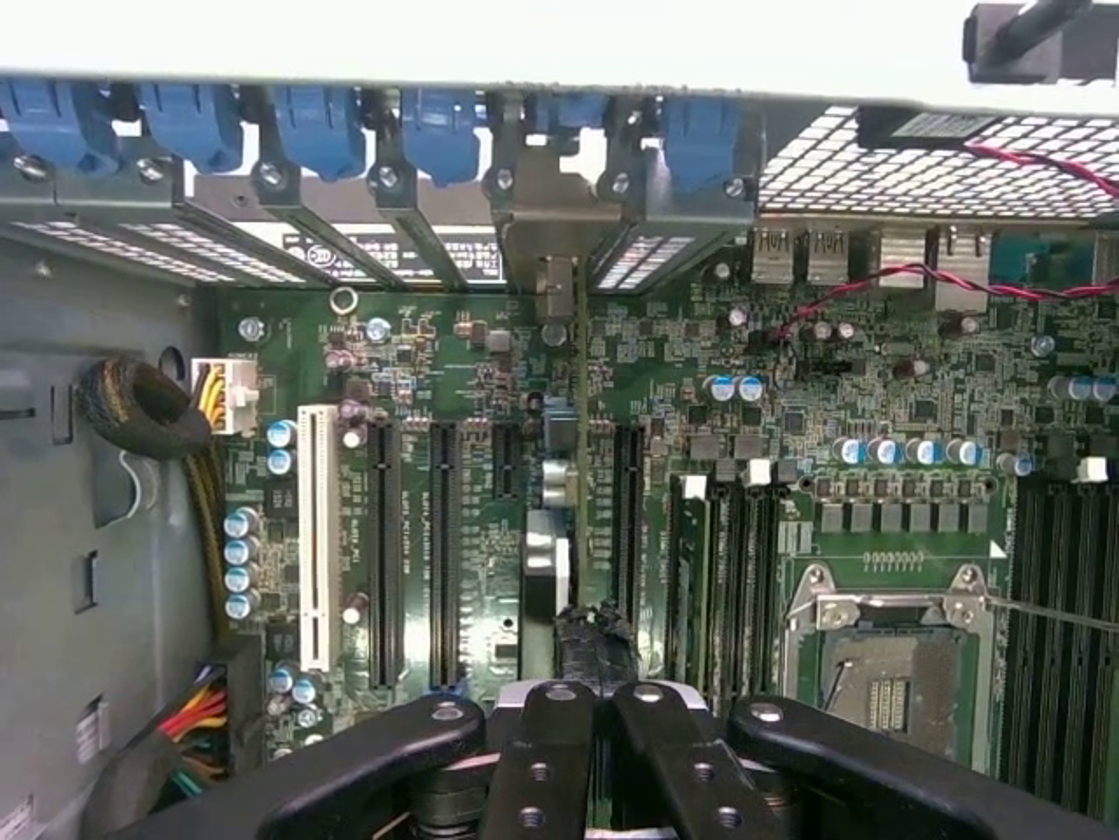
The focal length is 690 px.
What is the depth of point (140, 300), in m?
0.191
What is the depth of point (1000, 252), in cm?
22.8
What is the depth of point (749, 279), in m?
0.226
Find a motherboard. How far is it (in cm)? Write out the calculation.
Position in the image: (740, 473)
Endpoints: (227, 496), (1015, 514)
Apparent size = √((1015 - 227)² + (514 - 496)²) = 788 px
Physical size ≈ 27.3 cm
Distance from the camera = focal length × physical size / apparent size = 690 × 27.3 / 788 = 23.9 cm
